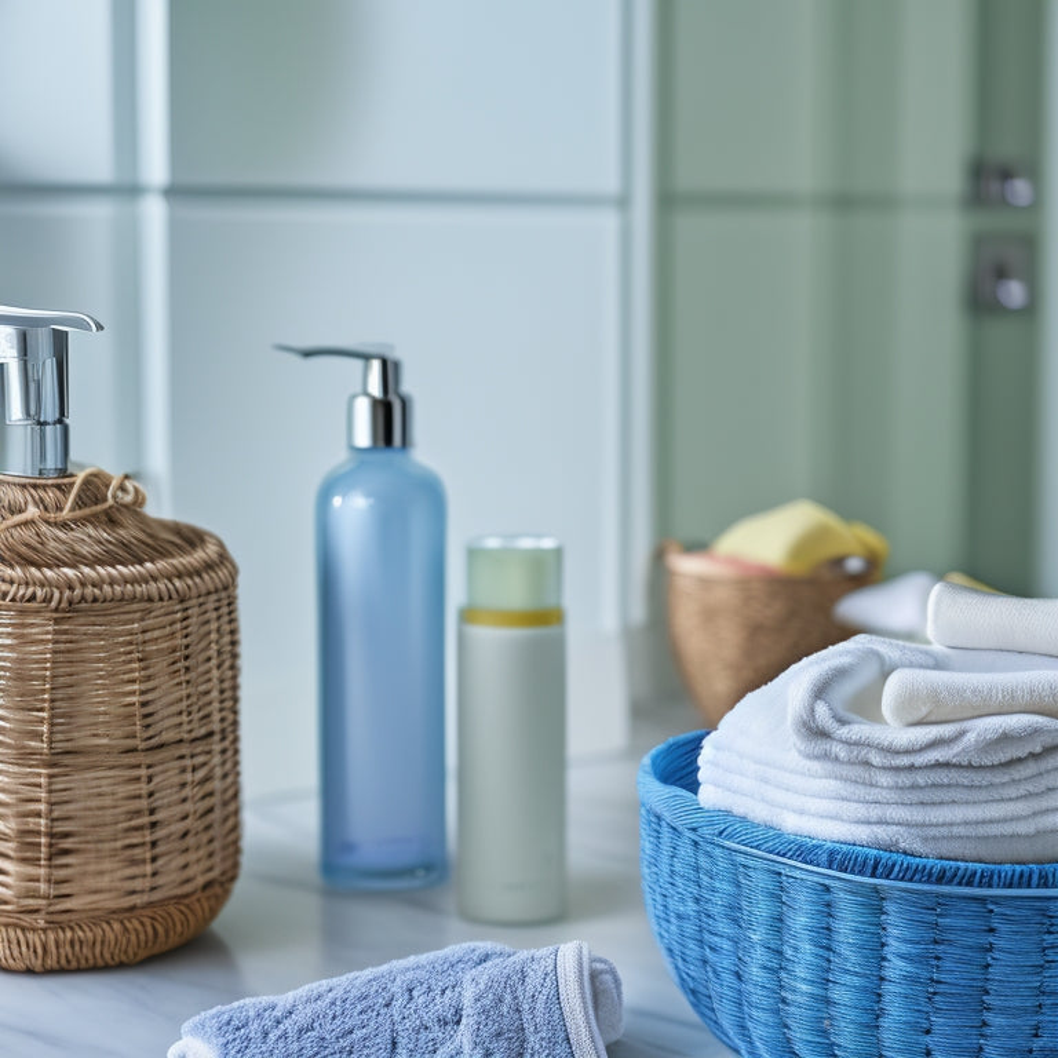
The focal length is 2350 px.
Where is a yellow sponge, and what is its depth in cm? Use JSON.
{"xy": [801, 539], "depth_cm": 113.2}
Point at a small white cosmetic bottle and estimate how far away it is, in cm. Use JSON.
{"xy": [513, 732], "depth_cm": 91.3}
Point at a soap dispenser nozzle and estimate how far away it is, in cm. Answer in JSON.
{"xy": [375, 397], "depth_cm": 93.1}
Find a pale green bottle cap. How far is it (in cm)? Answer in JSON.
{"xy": [514, 573], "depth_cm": 91.5}
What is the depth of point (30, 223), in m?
0.99
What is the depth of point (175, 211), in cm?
100.9
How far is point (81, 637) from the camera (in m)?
0.83
